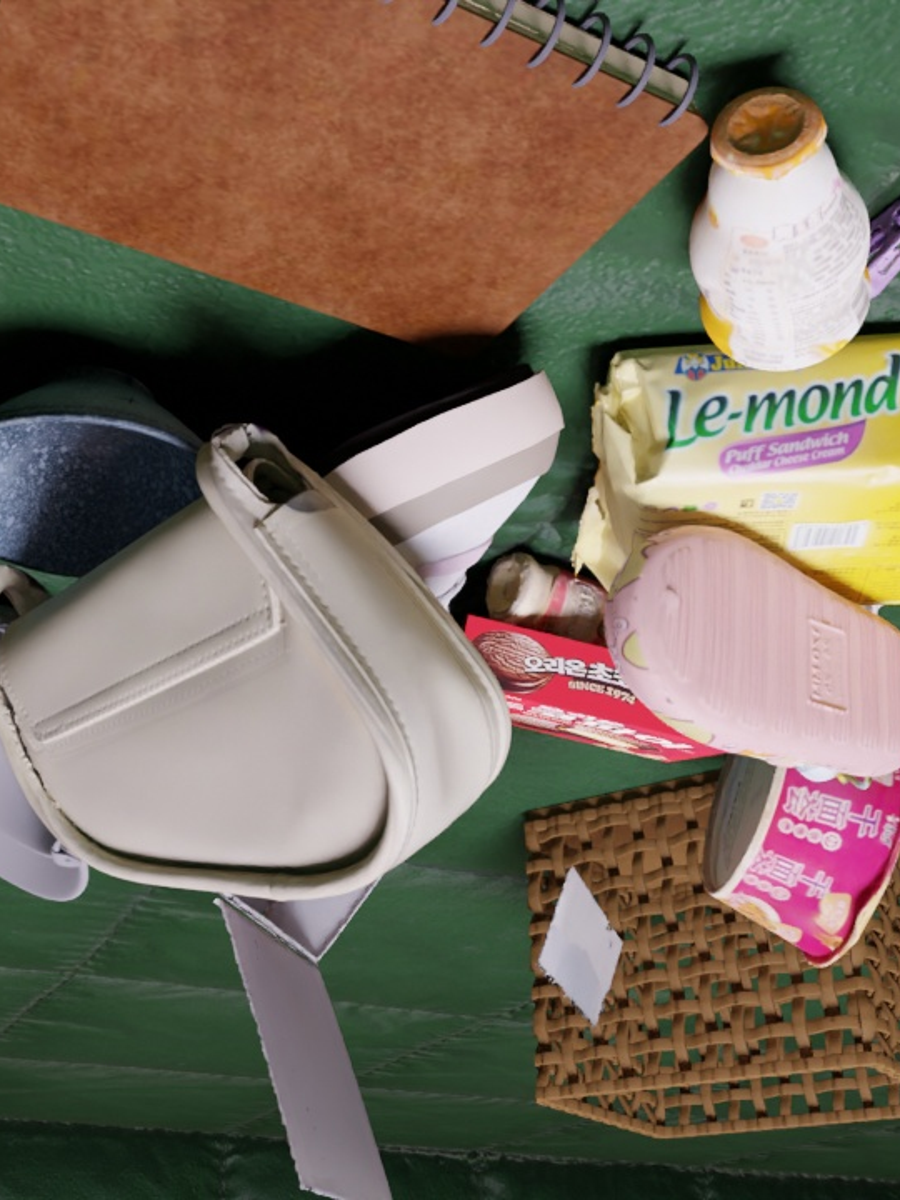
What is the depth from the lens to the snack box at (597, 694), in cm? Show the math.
Edge pixels: (467, 618), (720, 752)
Real size across the line of sight: about 15.9 cm
Size in pixels = sqrt((720 - 467)^2 + (752 - 618)^2) = 286 px
Focal length: about 1530 px
Depth = focal length * real size / size in pixels = 1530 * 15.9 / 286 = 85.1 cm
